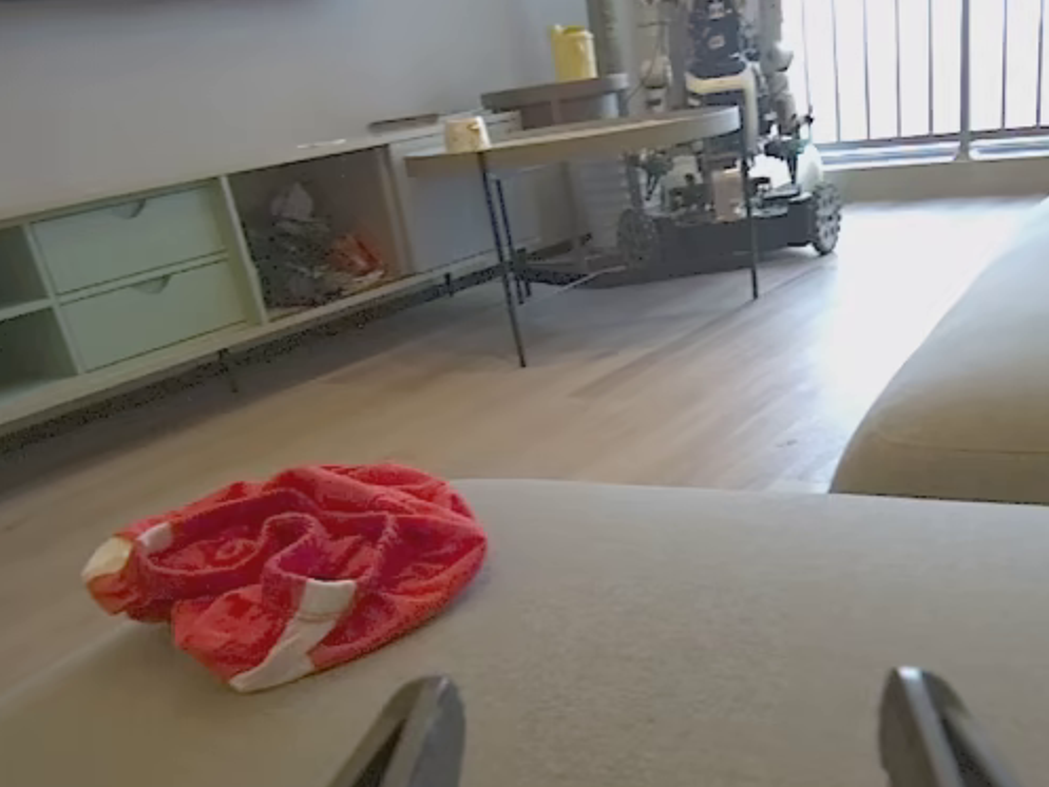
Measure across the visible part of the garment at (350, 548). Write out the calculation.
True size ≈ 14.3 cm
Endpoints: (164, 622), (464, 504)
Apparent size = √((464 - 164)² + (622 - 504)²) = 322 px
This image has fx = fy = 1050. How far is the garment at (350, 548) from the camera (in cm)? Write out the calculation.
Depth = focal length · true size / apparent size = 1050 · 14.3 / 322 = 46.6 cm
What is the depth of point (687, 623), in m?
0.42
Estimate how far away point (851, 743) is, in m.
0.34
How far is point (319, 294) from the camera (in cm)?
262.1
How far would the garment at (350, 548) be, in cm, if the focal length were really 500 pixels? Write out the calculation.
Depth = focal length · true size / apparent size = 500 · 14.3 / 322 = 22.2 cm
